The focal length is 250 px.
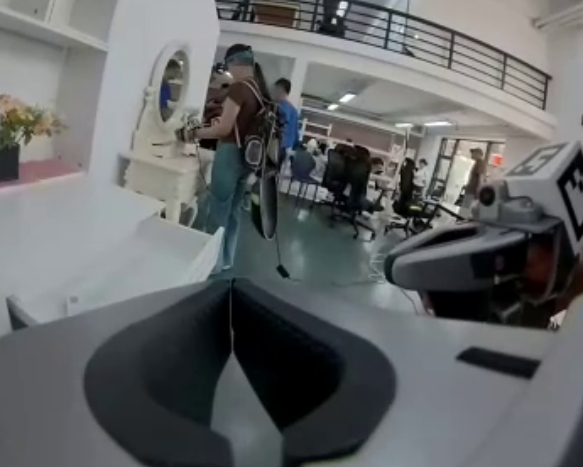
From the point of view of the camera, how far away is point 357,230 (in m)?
3.384

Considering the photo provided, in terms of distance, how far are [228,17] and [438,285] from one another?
505.3 cm

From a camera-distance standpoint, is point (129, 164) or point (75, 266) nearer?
point (75, 266)

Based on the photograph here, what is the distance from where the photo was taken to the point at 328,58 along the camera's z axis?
11.640 feet

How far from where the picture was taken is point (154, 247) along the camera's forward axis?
774 millimetres

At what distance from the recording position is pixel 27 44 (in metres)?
0.409

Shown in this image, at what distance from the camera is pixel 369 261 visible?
287.1 centimetres

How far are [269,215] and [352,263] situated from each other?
1336 mm

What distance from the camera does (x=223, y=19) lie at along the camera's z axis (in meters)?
3.140

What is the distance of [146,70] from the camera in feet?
3.815

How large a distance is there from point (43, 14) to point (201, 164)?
126.2 cm

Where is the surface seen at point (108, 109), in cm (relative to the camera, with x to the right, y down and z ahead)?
(-94.9, -61.8, 99.7)

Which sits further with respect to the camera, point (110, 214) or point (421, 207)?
point (421, 207)

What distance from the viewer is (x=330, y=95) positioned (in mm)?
5166

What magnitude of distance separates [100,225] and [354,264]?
243.8cm

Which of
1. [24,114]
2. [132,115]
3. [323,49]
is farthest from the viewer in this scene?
[323,49]

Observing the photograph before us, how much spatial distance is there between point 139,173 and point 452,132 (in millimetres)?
7027

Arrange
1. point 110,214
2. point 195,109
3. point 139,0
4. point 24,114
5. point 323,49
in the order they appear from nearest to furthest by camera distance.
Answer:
point 24,114 < point 110,214 < point 139,0 < point 195,109 < point 323,49

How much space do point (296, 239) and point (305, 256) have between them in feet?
1.144

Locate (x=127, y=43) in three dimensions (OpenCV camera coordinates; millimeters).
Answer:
(-841, -978, 901)

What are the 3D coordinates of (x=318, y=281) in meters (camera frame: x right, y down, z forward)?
(0.225, 0.400, 2.208)

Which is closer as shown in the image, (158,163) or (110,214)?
(110,214)

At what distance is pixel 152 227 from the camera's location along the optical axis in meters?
0.822
